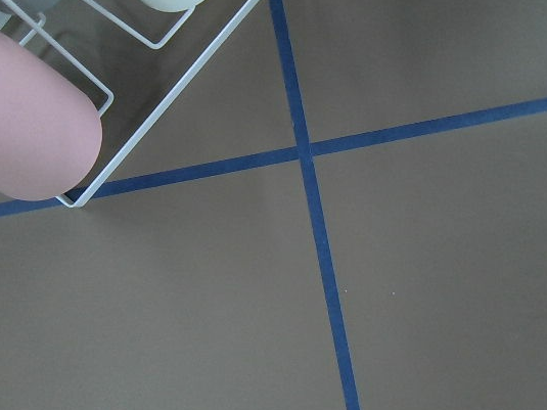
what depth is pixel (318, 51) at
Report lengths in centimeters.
34.8cm.
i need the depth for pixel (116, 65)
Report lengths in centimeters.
35.3cm.
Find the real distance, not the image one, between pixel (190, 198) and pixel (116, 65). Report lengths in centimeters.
11.0cm.
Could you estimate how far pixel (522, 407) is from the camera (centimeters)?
34.2cm.
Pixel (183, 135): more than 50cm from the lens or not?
No.
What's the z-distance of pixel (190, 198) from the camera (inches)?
13.9in.
